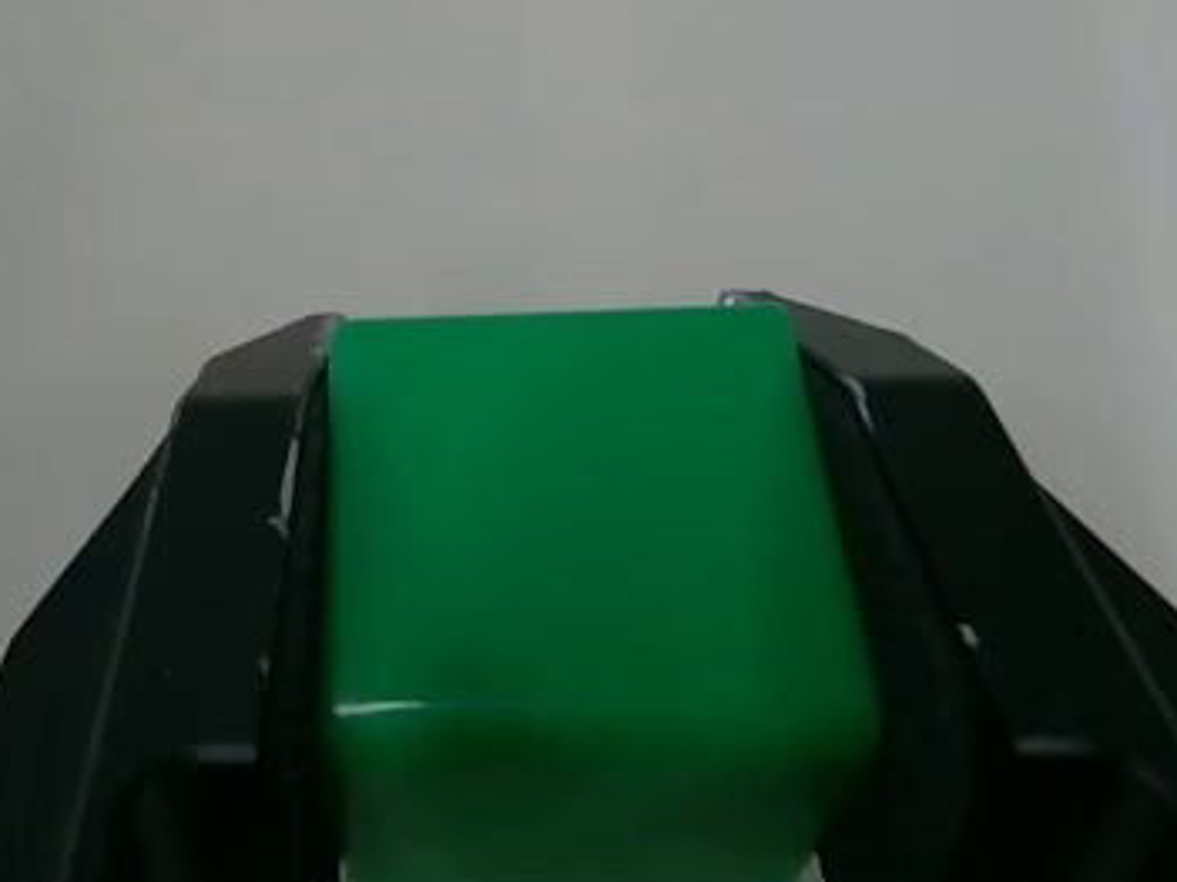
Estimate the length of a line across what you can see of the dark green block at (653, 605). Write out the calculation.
True size: about 2.7 cm
Opposite edges: (330, 605), (853, 605)
Size in the image = 853 - 330 = 523 px
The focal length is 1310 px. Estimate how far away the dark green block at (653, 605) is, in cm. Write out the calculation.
Depth = focal length * true size / size in the image = 1310 * 2.7 / 523 = 6.8 cm
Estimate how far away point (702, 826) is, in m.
0.070
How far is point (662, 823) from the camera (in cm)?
6.9
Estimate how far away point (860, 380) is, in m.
0.074
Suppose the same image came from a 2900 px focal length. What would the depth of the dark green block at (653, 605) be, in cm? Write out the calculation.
Depth = focal length * true size / size in the image = 2900 * 2.7 / 523 = 15.0 cm
